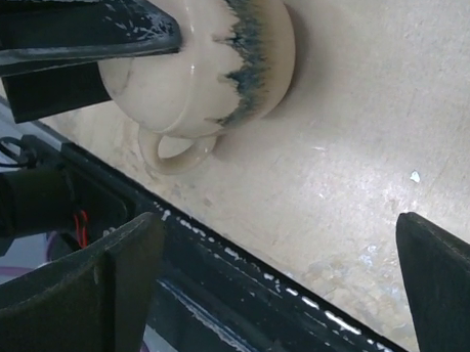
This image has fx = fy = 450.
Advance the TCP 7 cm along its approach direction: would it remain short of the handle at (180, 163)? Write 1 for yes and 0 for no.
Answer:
1
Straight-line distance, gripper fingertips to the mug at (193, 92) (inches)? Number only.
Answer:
4
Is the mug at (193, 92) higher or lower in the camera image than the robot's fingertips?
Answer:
higher
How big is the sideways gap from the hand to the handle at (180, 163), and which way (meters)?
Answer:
0.08 left
